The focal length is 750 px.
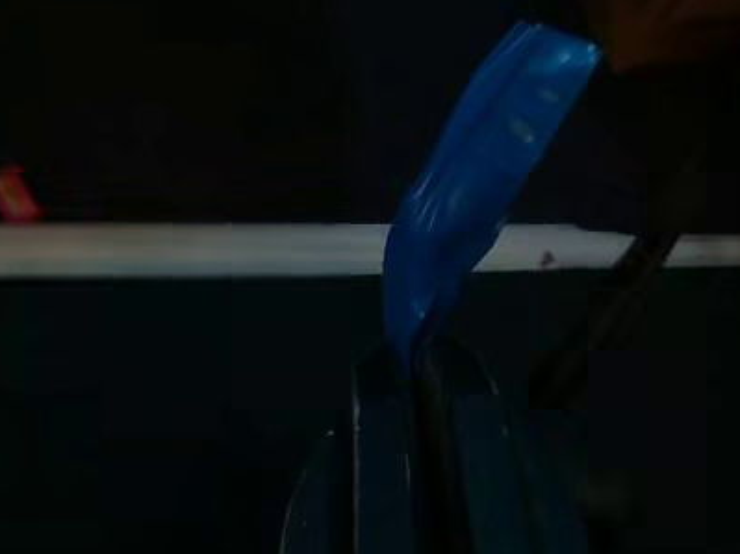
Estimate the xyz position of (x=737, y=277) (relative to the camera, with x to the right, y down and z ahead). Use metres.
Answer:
(0.440, -0.001, 0.916)

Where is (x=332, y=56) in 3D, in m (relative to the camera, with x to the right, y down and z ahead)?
(-0.049, -0.293, 0.993)

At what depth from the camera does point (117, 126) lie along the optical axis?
907 millimetres

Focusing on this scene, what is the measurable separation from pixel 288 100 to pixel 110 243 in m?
0.29

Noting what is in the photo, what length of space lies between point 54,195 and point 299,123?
0.30 m

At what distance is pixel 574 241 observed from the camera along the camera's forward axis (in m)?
0.91

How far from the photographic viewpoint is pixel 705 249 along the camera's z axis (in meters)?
0.93

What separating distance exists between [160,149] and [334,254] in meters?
0.25

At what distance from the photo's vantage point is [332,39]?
39.63 inches

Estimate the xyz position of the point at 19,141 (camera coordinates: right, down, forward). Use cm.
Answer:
(-41.7, -16.1, 88.3)

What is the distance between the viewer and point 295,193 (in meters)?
0.89

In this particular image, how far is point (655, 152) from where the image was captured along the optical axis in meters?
0.98

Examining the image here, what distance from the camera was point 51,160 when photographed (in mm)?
876

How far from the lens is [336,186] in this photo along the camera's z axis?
903 millimetres

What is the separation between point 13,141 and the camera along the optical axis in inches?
34.74
